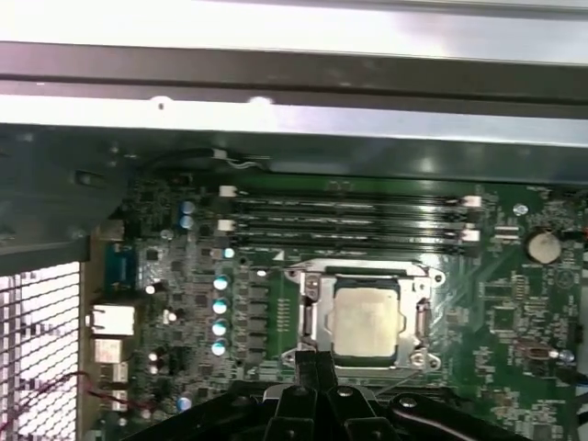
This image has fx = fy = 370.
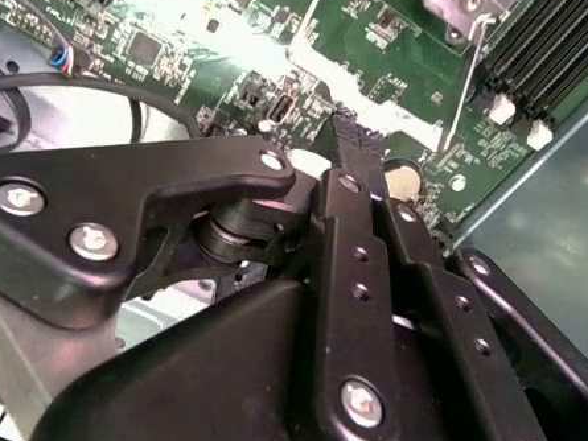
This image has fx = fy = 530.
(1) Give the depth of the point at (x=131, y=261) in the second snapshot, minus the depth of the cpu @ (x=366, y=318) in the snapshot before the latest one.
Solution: -6.1 inches
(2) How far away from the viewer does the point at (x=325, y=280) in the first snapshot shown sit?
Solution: About 8.9 inches
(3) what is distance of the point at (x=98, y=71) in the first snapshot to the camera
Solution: About 3.3 inches
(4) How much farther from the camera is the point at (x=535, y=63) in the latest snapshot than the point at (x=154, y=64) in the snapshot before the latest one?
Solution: 4.6 inches
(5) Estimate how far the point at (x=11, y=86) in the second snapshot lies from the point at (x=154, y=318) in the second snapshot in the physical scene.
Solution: About 4.3 inches
